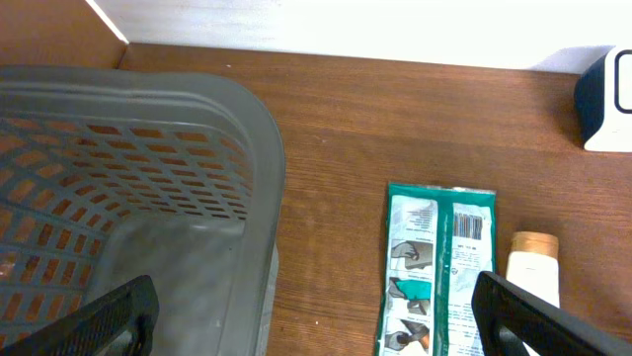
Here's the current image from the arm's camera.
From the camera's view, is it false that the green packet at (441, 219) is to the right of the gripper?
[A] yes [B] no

[B]

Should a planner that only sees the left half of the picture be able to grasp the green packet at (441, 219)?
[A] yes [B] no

[B]

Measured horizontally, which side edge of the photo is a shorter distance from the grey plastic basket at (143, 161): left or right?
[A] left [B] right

[A]

